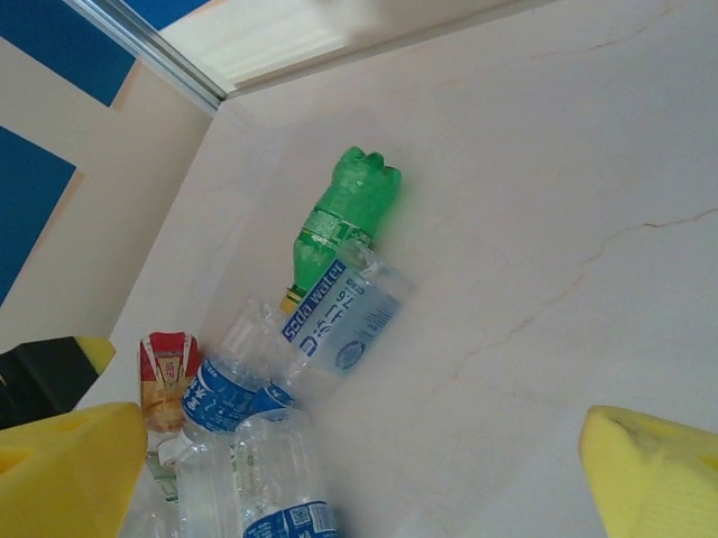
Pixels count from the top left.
(1) How far am I from the bottle at pixel [362, 191], measured at the fingertips?
Solution: 30 cm.
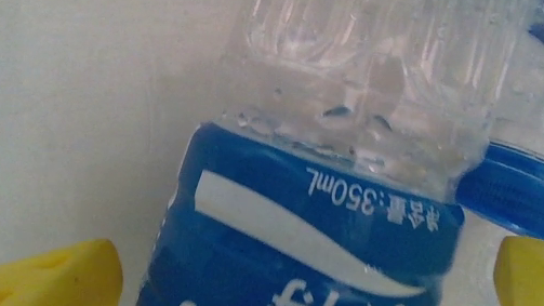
(2) How far am I from the blue cap, measured at the fingertips?
Solution: 5 cm.
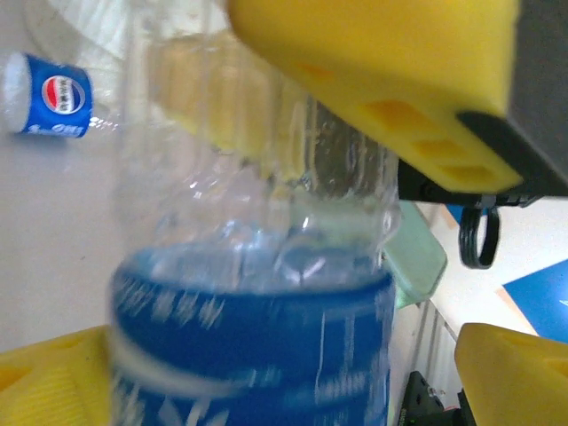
(3) How far am I from the blue-and-white label at pixel [62, 90], measured at the fingertips?
Solution: 26 cm.
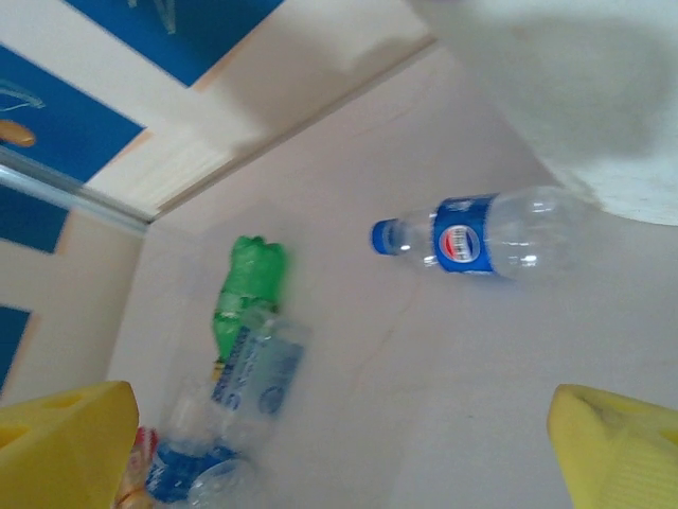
(4) How far am I from the green bottle, measured at the fingertips?
Solution: 37 cm.
